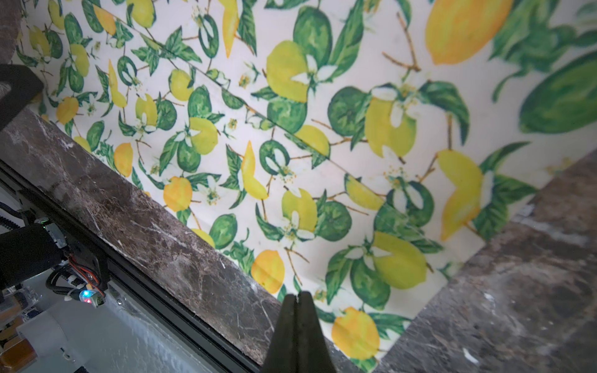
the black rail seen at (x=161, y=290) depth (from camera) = 245 mm
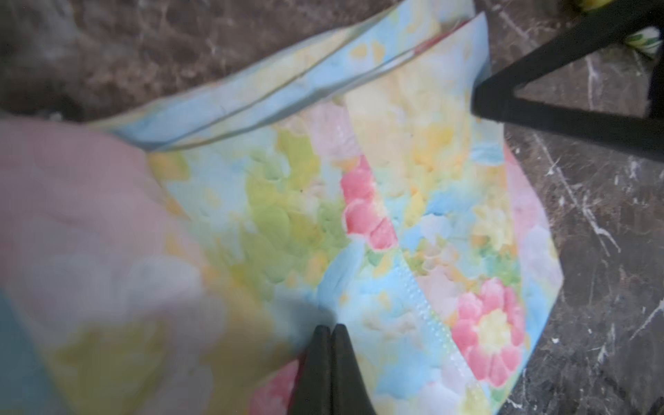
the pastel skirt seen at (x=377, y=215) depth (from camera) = 100 mm
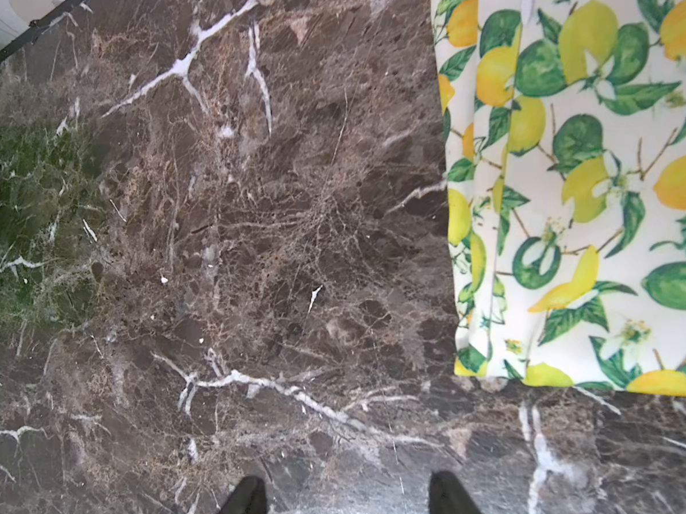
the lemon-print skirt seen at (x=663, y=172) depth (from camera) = 148 mm
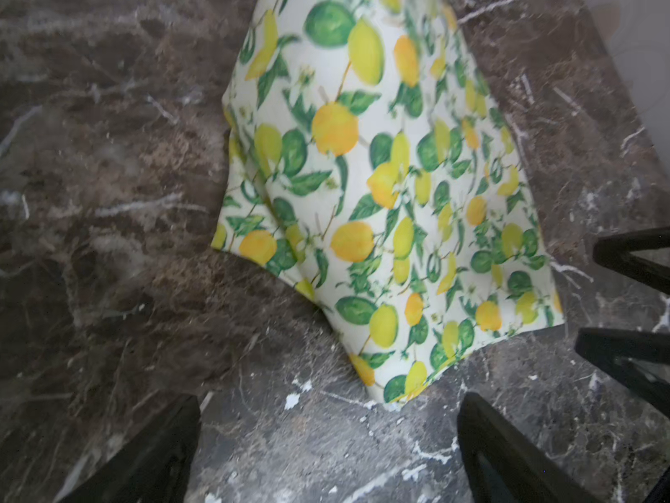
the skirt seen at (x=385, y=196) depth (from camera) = 151 mm
